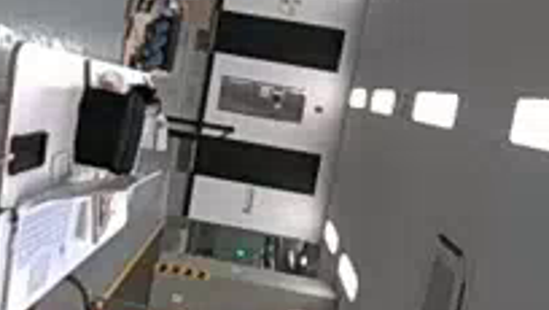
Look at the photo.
Comparing how far the surface at (x=364, y=6) and the surface at (x=431, y=208) are from the camera, the farther is the surface at (x=364, y=6).
The distance from the camera to the surface at (x=240, y=198) comes out to 9.46m.
Out of the surface at (x=391, y=181) and the surface at (x=52, y=52), closest to the camera is the surface at (x=52, y=52).
Measured from the camera, the farther of the surface at (x=100, y=200) and the surface at (x=485, y=260) is the surface at (x=485, y=260).
The surface at (x=364, y=6) and the surface at (x=52, y=52) are 8.31m apart.
The 3D distance between the surface at (x=485, y=260) and the surface at (x=240, y=198) comes to 6.09m.
